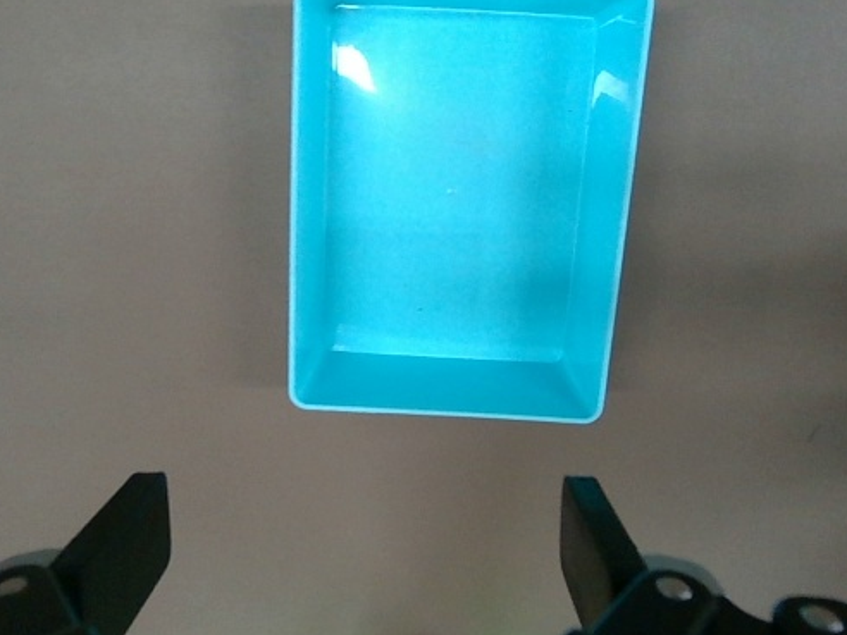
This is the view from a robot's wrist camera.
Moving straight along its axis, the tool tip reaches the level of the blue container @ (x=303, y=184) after 34 cm.
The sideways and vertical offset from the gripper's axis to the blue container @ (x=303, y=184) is 7 cm to the left and 9 cm up.
